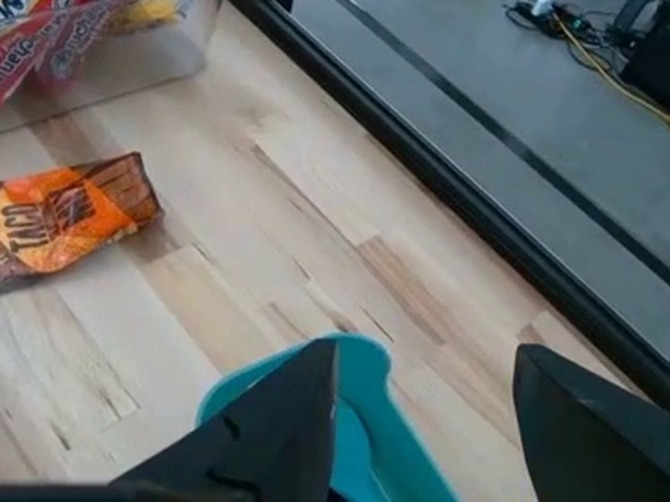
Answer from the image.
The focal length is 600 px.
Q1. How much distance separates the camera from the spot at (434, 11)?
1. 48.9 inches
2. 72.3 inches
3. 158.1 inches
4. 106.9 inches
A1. 4. 106.9 inches

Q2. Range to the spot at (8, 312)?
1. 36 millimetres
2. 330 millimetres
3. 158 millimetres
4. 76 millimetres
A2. 2. 330 millimetres

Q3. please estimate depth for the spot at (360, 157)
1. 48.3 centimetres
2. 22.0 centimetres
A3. 1. 48.3 centimetres

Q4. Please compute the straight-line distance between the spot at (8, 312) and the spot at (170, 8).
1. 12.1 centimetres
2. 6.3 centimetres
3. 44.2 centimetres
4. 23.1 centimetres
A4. 4. 23.1 centimetres

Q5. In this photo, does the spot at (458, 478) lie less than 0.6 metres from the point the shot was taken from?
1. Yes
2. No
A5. 1. Yes

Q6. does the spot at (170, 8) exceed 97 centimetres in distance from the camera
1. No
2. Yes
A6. 1. No

